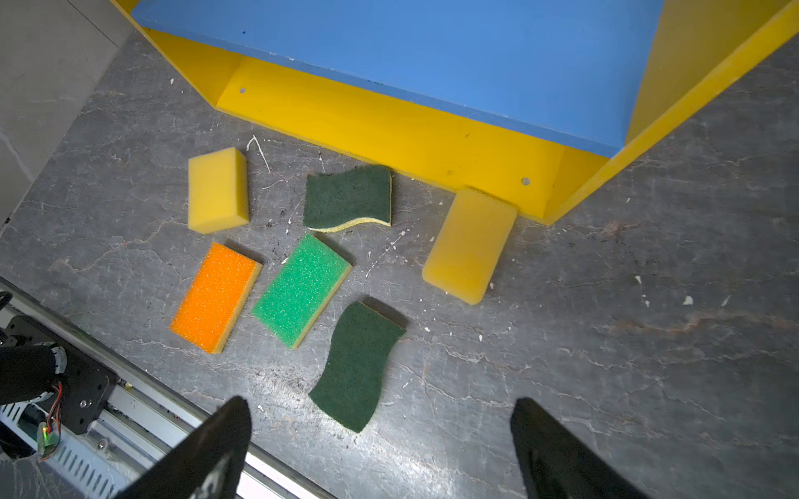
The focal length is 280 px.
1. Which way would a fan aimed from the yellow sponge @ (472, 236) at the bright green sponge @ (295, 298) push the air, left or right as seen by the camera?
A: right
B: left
B
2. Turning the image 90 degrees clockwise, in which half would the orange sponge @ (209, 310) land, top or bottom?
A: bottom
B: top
B
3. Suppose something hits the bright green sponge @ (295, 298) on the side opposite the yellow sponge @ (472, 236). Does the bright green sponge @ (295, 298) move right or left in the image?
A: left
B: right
B
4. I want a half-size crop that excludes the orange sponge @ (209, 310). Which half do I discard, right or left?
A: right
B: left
B
